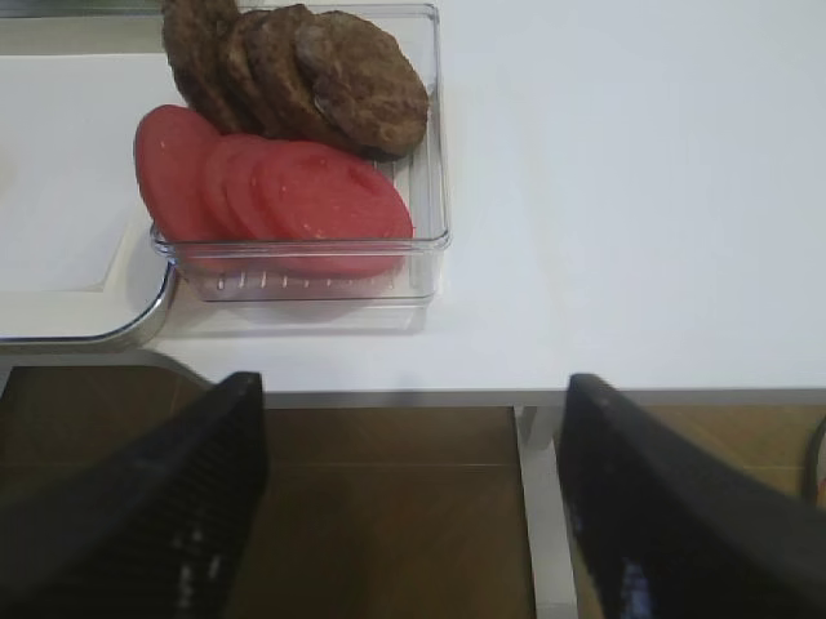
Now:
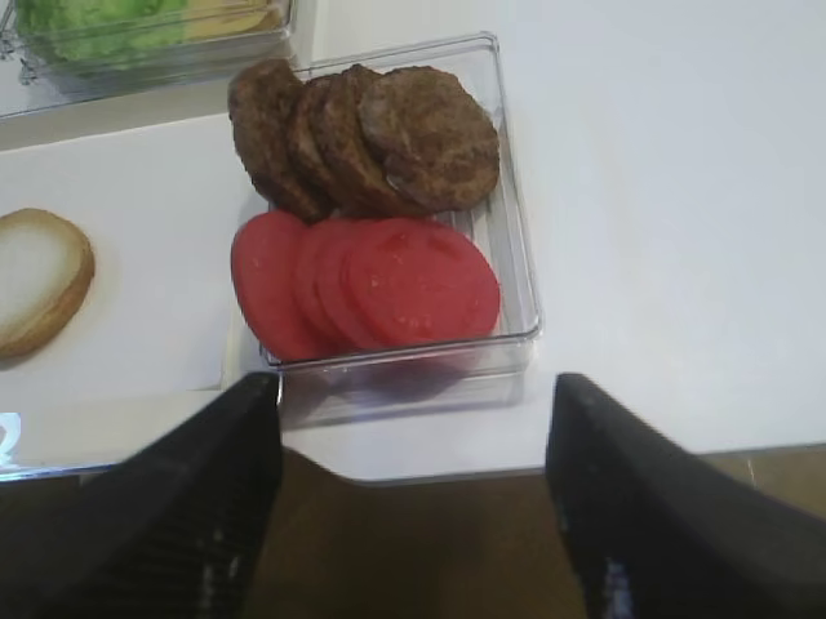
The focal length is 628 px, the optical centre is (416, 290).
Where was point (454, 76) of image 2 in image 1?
[394, 38]
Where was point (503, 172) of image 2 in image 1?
[430, 132]
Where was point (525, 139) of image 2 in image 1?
[454, 112]
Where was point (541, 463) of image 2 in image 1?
[433, 389]
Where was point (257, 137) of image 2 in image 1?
[187, 34]
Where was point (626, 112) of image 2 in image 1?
[549, 103]
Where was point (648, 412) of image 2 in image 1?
[543, 350]
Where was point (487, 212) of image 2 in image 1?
[409, 166]
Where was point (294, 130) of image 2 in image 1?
[227, 44]
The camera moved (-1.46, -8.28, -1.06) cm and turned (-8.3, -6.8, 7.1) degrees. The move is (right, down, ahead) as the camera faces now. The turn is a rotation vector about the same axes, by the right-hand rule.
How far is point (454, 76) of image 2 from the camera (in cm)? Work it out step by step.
Match in image 1: (394, 38)
Lens distortion: small
Corrected for the turn = (394, 38) rotated by (8.3, 6.8, -7.1) degrees = (430, -74)
Parallax in y = -74 - 76 = -150 px
Pixels from centre = -74 - 290 = -364 px
Depth = (focal length · move down - pixels from centre · move ahead) / parallax = (628 · (-8.28) - (-364) · (-1.06)) / (-150) = (-5199.84 - 385.84) / (-150) = -5585.68 / (-150) = 37.2 cm
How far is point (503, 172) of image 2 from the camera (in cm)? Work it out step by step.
Match in image 1: (430, 132)
Lens distortion: small
Corrected for the turn = (430, 132) rotated by (8.3, 6.8, -7.1) degrees = (481, 24)
Parallax in y = 24 - 172 = -148 px
Pixels from centre = 24 - 290 = -266 px
Depth = (focal length · move down - pixels from centre · move ahead) / parallax = (628 · (-8.28) - (-266) · (-1.06)) / (-148) = (-5199.84 - 281.96) / (-148) = -5481.8 / (-148) = 37.0 cm
